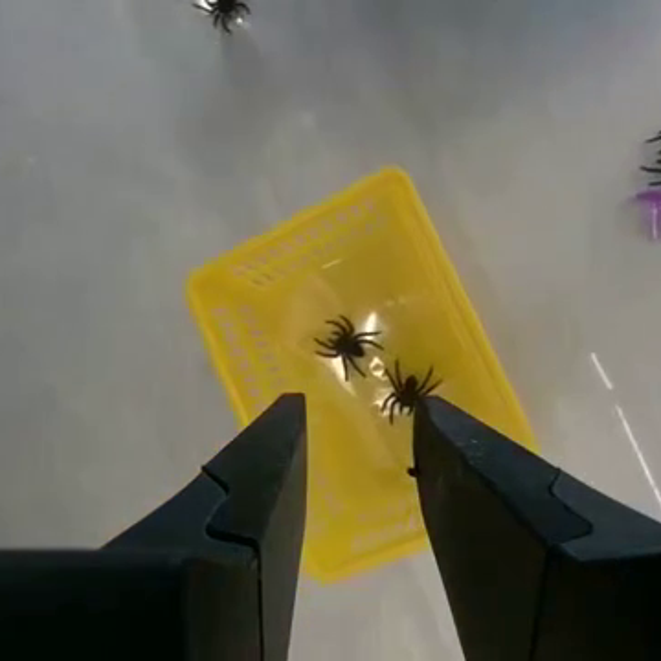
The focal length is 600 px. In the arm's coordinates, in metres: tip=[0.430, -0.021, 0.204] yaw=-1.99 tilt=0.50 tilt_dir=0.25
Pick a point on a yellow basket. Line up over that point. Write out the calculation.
Yellow basket: at (267, 302)
Going straight down, the gripper lands at: (466, 376)
Offset right in the image ≈ -0.101 m
Offset up in the image ≈ 0.037 m
Image right, in the arm's axes = (cos(yaw), sin(yaw)) = (cos(-1.99), sin(-1.99)) = (-0.407, -0.913)
Image up, in the arm's axes = (-sin(yaw), cos(yaw)) = (0.913, -0.407)
Move = offset right × image right + offset up × image up = -0.101 × (-0.407, -0.913) + 0.037 × (0.913, -0.407) = (0.075, 0.077) m
Target = tip + move = (0.430, -0.021) + (0.075, 0.077) = (0.505, 0.056) m
Length of the move = √(0.075² + 0.077²) = 0.107 m
Lined up to begin with (within 0.02 m)? 0.107 ≥ 0.02, so no
